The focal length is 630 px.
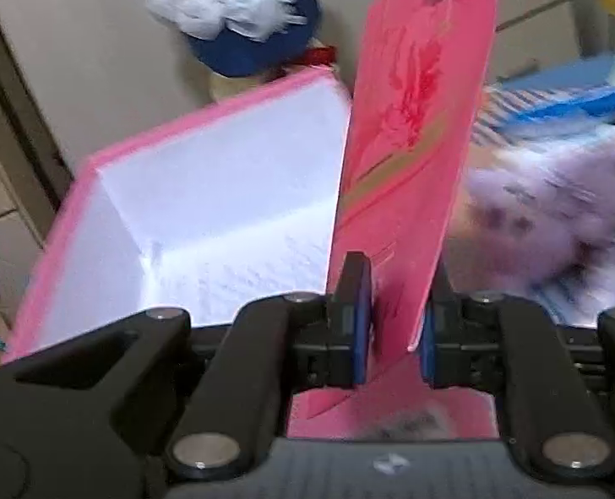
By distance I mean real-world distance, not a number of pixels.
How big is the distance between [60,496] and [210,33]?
2.525 ft

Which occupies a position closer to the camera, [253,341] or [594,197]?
[253,341]

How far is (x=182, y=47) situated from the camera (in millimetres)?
1017

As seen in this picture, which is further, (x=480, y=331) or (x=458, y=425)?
(x=458, y=425)

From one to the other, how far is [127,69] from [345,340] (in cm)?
100.9

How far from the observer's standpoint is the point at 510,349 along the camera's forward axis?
0.286 ft

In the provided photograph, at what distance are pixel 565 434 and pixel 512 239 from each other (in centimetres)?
29.2

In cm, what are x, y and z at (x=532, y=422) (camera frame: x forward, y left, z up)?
(6.7, -2.5, -2.1)

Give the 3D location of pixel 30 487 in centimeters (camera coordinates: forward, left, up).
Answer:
(5.9, 2.9, -2.6)

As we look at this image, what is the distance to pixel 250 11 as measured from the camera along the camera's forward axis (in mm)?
746

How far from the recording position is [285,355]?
9.5 centimetres

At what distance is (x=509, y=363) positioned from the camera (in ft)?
0.272

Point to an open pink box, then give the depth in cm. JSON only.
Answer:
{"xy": [213, 183], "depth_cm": 48.7}

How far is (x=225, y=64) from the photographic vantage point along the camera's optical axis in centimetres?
82.6

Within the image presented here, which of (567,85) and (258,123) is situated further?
(567,85)

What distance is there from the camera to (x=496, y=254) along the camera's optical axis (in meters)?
0.349

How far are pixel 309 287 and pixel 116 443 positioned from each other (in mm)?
357

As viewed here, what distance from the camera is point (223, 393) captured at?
0.260ft

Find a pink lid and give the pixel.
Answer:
(411, 149)
